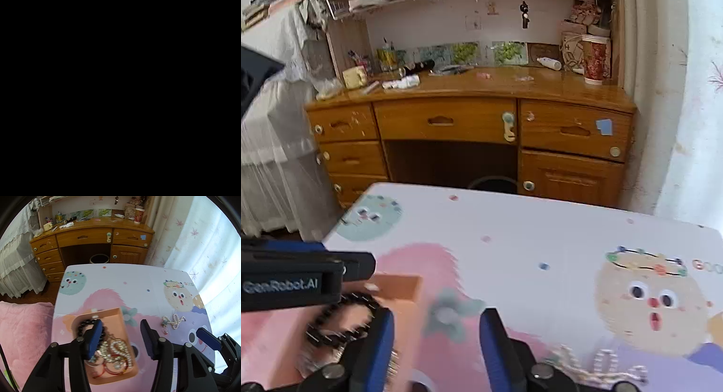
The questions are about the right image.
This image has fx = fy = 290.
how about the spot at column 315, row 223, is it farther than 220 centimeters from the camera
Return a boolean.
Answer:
False
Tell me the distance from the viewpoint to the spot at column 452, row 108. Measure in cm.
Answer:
~88 centimeters.
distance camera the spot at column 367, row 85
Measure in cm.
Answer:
~104 centimeters.
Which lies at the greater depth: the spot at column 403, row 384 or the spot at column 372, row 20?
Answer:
The spot at column 372, row 20.
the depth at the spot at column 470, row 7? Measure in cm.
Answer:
~113 centimeters.
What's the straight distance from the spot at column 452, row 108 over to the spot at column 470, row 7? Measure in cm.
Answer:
~65 centimeters.
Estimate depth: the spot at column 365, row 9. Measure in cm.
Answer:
~90 centimeters.
